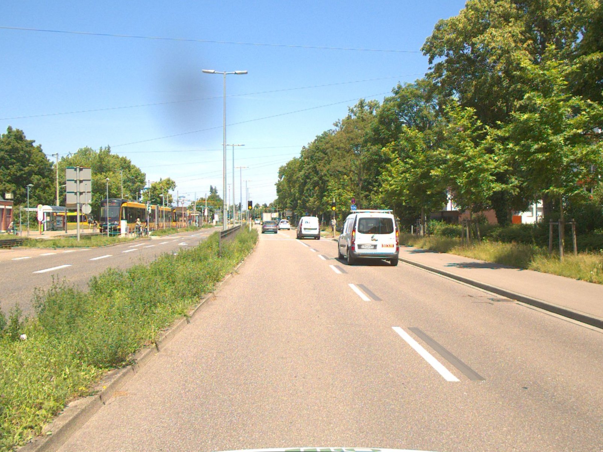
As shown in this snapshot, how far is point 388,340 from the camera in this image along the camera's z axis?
26.1 feet

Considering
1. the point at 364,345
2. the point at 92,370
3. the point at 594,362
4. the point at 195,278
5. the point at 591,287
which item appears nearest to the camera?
the point at 92,370

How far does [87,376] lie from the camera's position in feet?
16.9

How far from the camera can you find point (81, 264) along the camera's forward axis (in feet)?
68.6

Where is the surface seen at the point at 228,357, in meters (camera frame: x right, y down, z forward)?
(-0.82, 1.41, 6.84)

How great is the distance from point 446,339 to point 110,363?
4.36 m

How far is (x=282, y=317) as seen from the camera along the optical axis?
31.6ft

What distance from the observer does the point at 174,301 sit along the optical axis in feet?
31.3

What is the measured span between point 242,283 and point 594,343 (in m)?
8.54

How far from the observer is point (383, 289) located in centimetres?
1395

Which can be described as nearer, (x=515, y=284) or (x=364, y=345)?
(x=364, y=345)

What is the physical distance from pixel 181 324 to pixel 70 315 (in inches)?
65.5

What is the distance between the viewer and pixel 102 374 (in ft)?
18.1

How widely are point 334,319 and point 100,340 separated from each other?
452 cm

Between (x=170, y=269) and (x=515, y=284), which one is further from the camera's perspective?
(x=515, y=284)

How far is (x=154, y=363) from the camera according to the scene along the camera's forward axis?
6496 millimetres

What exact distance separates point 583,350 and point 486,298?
4992 millimetres

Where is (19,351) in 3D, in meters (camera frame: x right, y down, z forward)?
(-2.86, 1.21, 6.18)

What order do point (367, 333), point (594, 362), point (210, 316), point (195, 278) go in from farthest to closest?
point (195, 278) → point (210, 316) → point (367, 333) → point (594, 362)

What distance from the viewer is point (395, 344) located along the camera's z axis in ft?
25.0

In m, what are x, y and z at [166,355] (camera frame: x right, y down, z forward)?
(-1.52, 1.40, 6.89)

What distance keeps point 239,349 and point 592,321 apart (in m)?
5.87

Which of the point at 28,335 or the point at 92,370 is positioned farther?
the point at 28,335
